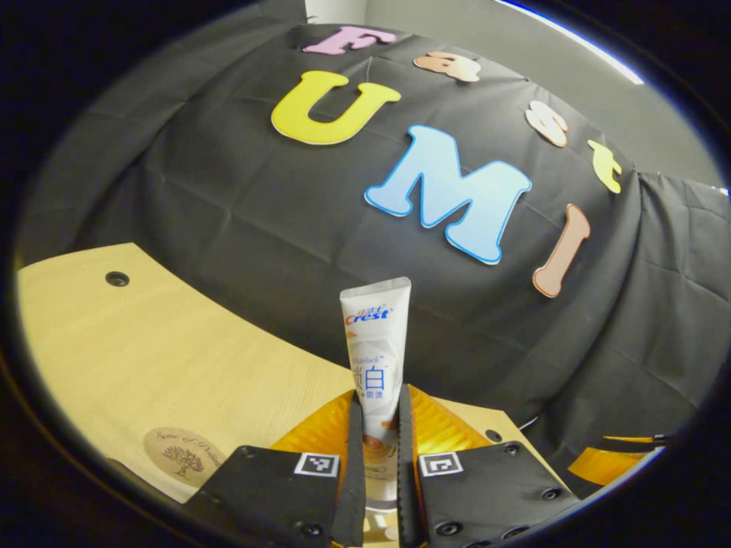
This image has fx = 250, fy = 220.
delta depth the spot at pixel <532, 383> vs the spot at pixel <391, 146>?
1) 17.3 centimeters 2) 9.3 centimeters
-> 2
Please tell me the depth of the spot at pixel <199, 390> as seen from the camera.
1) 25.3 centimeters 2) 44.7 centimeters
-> 1
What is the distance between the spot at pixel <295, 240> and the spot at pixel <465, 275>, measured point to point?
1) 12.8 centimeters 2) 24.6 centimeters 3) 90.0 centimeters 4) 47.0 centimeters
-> 4
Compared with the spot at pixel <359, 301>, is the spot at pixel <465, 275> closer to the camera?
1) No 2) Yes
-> 1
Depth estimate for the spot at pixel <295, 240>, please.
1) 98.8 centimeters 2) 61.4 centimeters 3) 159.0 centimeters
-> 2
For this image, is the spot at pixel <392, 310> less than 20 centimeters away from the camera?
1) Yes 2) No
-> 1
